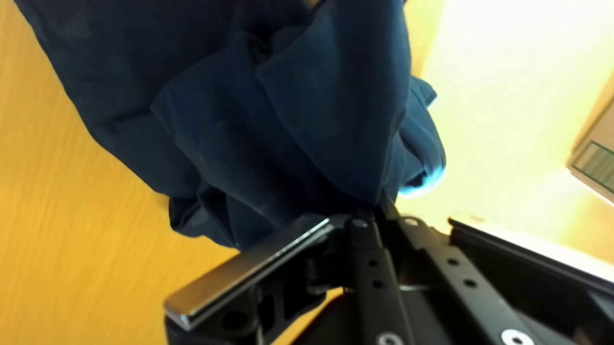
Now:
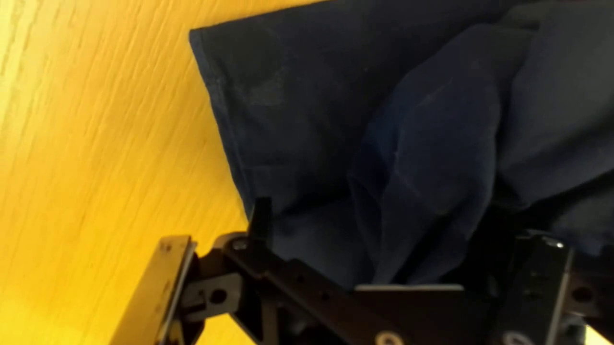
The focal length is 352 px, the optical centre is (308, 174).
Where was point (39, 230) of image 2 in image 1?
out of view
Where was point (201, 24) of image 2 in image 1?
out of view
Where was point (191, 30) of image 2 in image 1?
out of view
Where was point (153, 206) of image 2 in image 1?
[0, 124]
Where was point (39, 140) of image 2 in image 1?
out of view
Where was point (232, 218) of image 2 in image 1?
[68, 131]
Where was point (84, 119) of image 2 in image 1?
out of view
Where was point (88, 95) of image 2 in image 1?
out of view
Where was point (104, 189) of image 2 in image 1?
out of view
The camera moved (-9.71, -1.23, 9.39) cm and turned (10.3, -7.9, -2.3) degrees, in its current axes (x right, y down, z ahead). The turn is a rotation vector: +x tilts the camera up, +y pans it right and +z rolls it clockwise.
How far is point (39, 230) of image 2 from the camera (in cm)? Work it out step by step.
Same point in image 1: out of view, so can't triangulate
Depth by eye ≈ 17.5 cm
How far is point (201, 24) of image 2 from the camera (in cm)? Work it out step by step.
Same point in image 1: out of view, so can't triangulate
Depth by eye ≈ 14.6 cm
